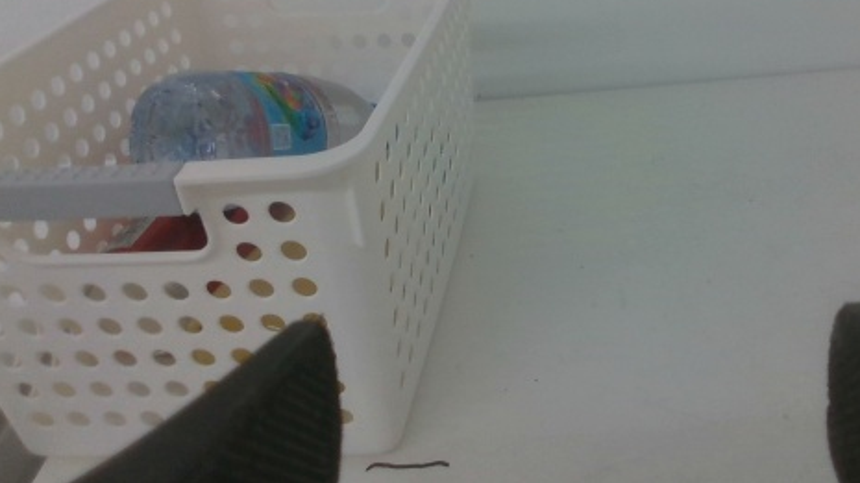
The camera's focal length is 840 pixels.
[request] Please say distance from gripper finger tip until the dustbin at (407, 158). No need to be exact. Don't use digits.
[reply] twenty-one centimetres
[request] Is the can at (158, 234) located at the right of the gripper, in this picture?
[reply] no
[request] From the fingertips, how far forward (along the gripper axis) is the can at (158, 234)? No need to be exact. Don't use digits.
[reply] eighteen centimetres
